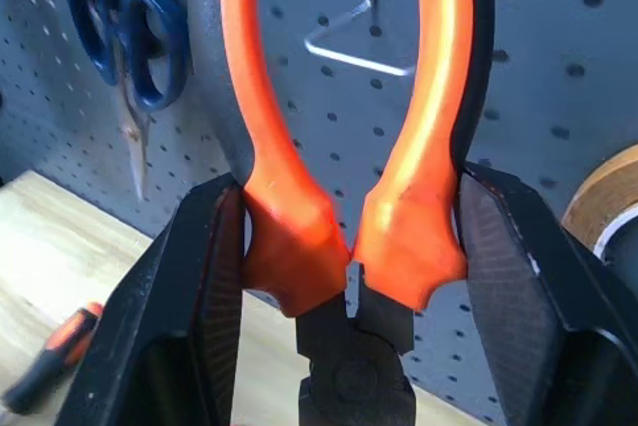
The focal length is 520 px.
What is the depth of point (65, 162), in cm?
51.4
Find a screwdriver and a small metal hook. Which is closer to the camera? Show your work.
Screwdriver: pixel (66, 344), depth ≈ 37.5 cm
Small metal hook: pixel (325, 29), depth ≈ 22.3 cm
Depths: 22.3 < 37.5
Closer: small metal hook
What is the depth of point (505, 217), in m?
0.079
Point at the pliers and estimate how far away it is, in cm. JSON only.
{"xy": [357, 396], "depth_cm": 9.0}
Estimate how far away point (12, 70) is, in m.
0.462
